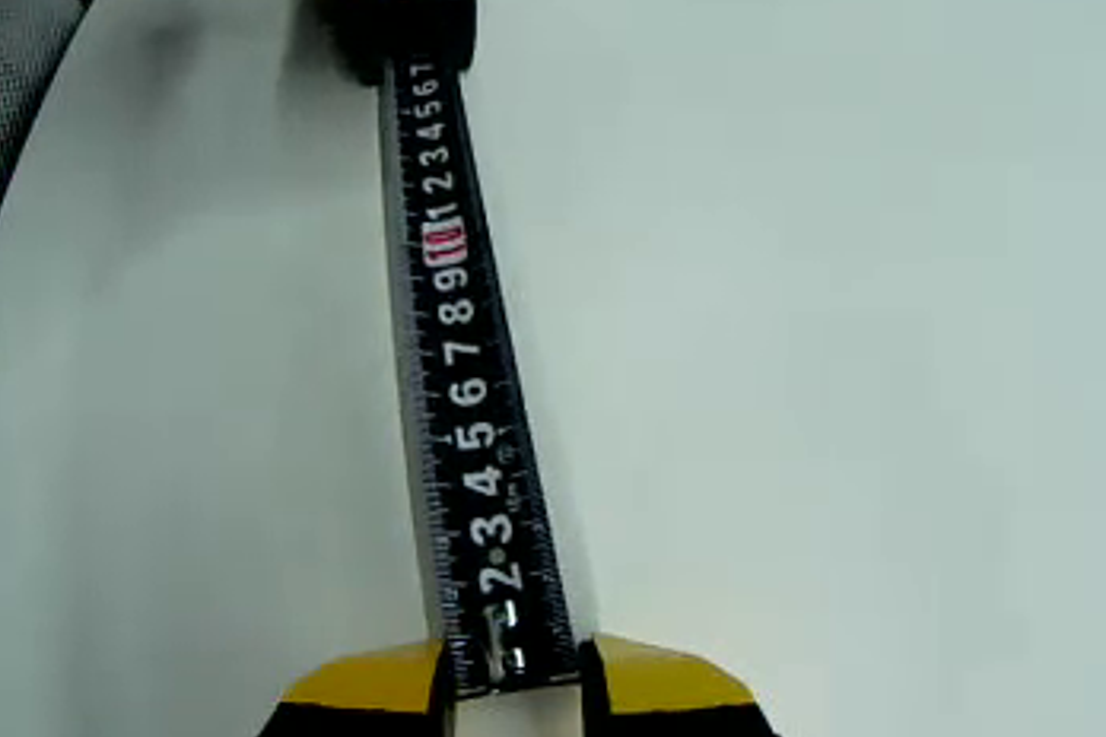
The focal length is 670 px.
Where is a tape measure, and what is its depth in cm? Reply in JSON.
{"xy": [484, 528], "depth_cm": 12.5}
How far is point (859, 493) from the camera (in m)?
0.136
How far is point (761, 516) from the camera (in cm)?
13.6
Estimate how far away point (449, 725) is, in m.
0.091
